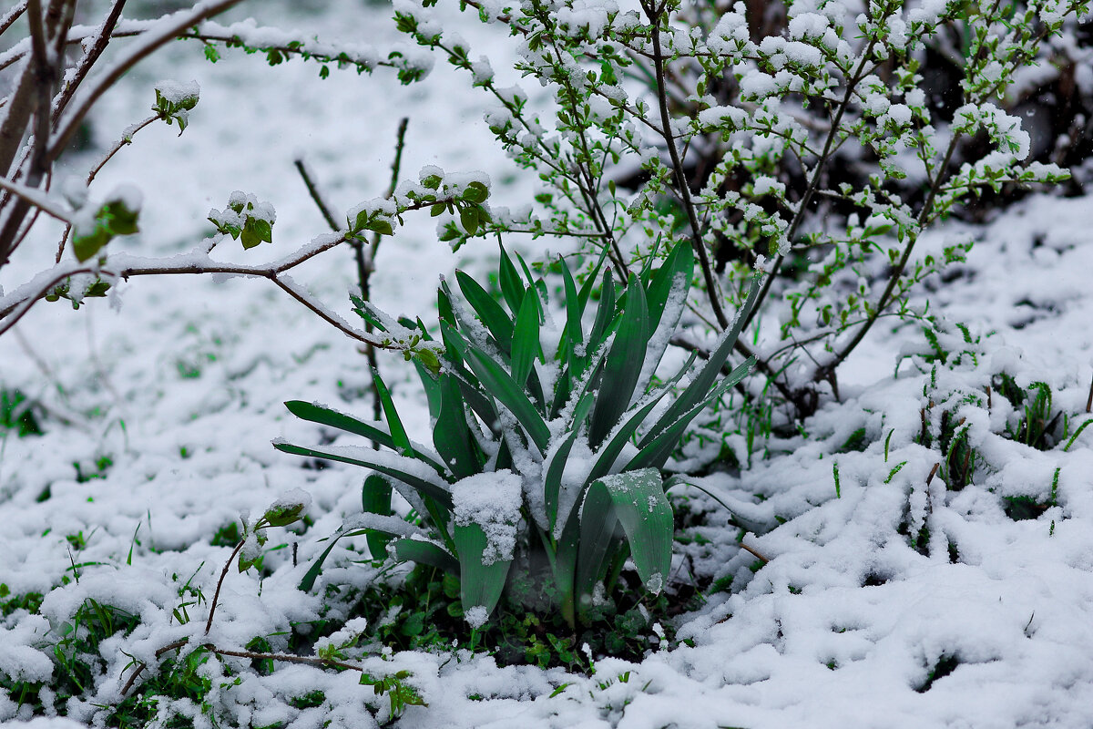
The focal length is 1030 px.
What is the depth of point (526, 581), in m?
0.80
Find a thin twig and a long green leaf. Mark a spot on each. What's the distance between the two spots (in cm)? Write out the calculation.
Thin twig: at (815, 175), depth ≈ 89.5 cm
Long green leaf: at (381, 466), depth ≈ 77.3 cm
Gap in the image plane ≈ 43.2 cm
Depth gap = 89.5 − 77.3 = 12.2 cm
Straight-line distance = √(gap in the image plane² + depth gap²) = √(43.2² + 12.2²) = 44.9 cm
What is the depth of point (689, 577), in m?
0.88
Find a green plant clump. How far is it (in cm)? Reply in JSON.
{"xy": [537, 437], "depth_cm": 77.7}
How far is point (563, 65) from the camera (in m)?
0.78
